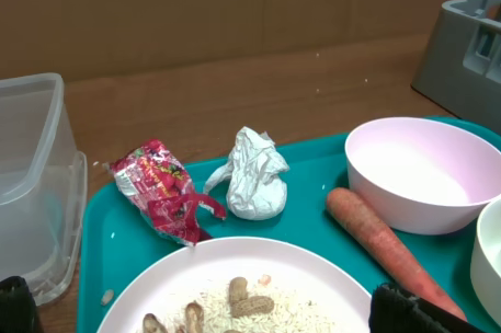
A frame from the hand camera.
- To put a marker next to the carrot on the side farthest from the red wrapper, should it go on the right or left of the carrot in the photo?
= right
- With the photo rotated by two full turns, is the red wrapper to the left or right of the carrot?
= left
